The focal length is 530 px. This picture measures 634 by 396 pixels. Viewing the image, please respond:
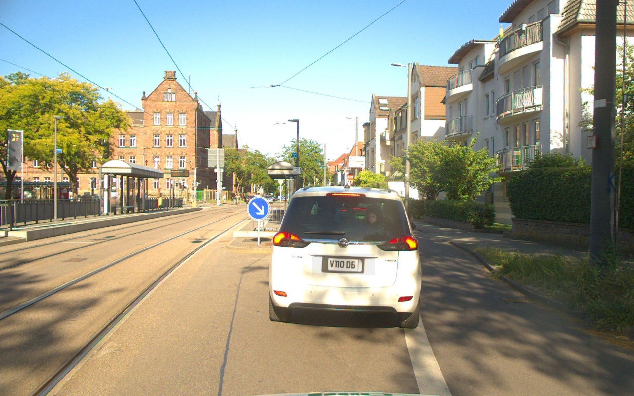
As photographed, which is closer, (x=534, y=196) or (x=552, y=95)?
(x=534, y=196)

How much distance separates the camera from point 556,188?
16029 millimetres

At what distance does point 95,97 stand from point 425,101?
34.1 meters

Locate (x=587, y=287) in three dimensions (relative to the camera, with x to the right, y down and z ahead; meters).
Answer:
(3.92, 1.30, 7.87)

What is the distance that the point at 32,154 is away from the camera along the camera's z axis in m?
48.7

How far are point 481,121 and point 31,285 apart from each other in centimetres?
3035

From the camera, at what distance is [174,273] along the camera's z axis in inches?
414

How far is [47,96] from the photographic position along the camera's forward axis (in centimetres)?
5129

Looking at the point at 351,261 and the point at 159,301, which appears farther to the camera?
the point at 159,301

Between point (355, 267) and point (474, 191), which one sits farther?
point (474, 191)

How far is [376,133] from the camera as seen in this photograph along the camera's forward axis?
67.1m

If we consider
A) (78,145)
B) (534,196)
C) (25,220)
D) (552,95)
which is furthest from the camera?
(78,145)

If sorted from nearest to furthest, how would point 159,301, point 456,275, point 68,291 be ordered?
point 159,301
point 68,291
point 456,275

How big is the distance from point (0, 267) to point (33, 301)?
459 cm

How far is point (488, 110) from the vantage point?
33.8 meters

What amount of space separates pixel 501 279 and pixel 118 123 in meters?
53.6

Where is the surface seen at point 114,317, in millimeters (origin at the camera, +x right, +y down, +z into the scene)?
(-2618, 1478, 6728)

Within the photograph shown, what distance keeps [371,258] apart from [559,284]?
4586 millimetres

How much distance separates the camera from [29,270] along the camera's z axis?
430 inches

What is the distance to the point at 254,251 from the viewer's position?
1465cm

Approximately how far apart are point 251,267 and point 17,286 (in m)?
4.35

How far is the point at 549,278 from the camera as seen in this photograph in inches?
363

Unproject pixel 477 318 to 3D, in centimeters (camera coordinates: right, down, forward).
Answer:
(204, 154, 698)
